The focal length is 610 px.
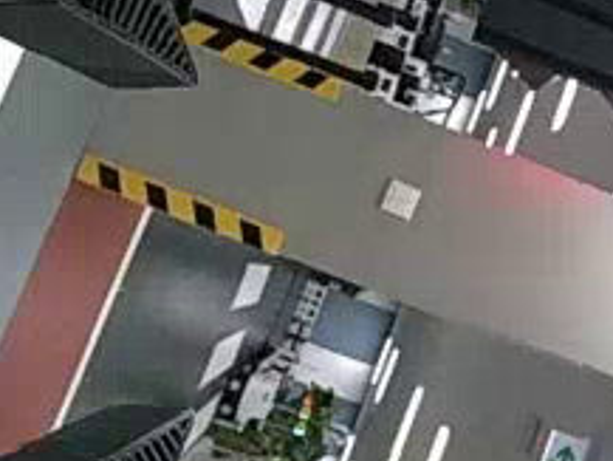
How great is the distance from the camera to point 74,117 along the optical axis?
222.5cm

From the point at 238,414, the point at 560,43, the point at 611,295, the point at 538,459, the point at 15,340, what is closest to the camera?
the point at 560,43

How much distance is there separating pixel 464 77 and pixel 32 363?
618.3 centimetres

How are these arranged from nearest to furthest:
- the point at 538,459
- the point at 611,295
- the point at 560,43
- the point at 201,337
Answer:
the point at 560,43, the point at 611,295, the point at 538,459, the point at 201,337

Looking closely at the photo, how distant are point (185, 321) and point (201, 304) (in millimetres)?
265

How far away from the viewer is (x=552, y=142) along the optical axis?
19.292ft

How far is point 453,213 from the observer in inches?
89.01

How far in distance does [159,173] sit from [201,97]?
320mm

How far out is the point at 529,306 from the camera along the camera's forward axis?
2203mm

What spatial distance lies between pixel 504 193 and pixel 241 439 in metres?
5.602

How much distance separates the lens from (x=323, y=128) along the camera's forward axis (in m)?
2.323

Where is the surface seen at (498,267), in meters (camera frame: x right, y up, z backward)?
(0.726, -0.139, -2.228)

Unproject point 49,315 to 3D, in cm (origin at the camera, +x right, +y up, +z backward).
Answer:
(-115.3, -39.2, -302.9)

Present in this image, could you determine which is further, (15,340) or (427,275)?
(15,340)

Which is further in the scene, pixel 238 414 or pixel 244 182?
pixel 238 414

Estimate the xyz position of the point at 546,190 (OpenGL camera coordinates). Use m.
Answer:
(0.925, 0.155, -2.248)

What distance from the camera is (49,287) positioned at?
303.8 centimetres

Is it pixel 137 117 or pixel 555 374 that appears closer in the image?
pixel 137 117

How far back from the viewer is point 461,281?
87.87 inches

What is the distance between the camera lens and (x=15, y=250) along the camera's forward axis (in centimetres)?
219.0

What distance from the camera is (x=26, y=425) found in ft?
9.839

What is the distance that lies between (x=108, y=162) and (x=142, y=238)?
892 millimetres

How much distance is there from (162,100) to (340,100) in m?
0.646
